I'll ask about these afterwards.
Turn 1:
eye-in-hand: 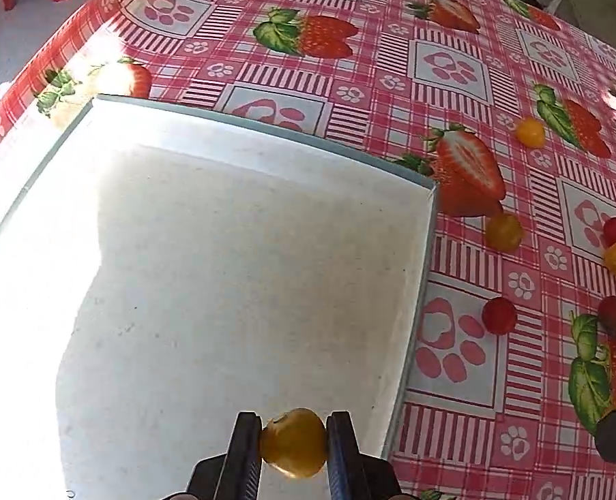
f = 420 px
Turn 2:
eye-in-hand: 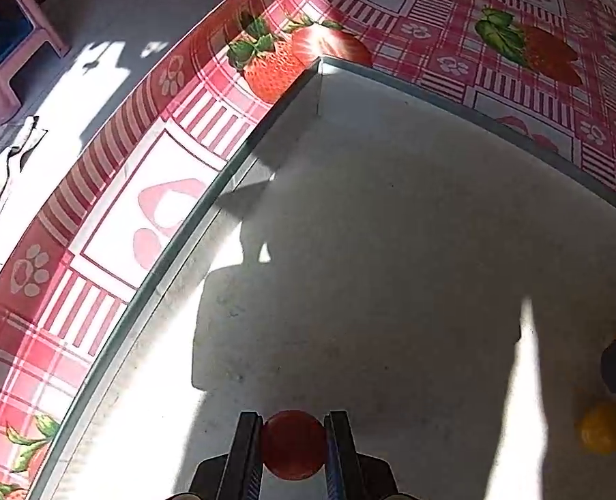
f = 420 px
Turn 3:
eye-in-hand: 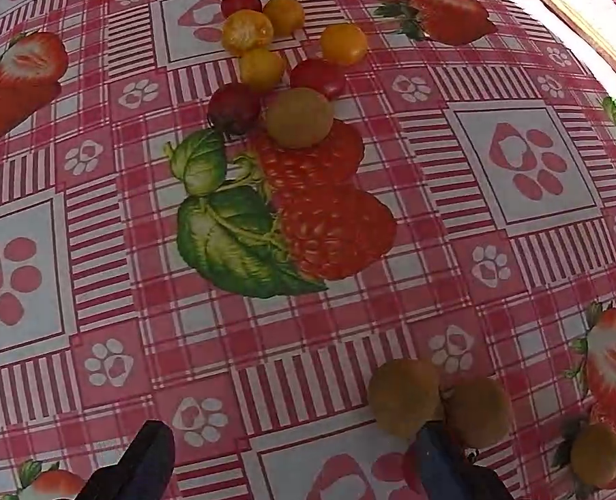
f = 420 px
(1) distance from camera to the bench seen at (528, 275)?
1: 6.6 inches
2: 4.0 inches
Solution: 1
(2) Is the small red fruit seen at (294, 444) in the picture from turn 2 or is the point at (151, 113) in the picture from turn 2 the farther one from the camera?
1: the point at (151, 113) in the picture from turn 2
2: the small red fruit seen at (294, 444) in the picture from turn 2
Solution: 1
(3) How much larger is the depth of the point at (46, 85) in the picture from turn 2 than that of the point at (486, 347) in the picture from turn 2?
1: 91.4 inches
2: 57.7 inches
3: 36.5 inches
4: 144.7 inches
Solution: 3
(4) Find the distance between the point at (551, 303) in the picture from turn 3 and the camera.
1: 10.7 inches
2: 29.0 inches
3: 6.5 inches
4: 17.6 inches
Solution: 3
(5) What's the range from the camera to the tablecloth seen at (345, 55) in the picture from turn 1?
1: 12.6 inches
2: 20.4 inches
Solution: 1
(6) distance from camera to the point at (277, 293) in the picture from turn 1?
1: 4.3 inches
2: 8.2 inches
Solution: 2
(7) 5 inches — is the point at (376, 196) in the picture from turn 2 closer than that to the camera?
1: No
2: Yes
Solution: 1
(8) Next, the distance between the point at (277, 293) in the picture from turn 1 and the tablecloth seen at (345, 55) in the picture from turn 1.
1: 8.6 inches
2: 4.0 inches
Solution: 1
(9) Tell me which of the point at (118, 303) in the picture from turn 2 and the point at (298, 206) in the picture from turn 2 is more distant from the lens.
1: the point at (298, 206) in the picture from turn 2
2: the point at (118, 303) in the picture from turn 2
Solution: 1
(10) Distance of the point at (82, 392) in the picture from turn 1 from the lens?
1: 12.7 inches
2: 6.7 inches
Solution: 2
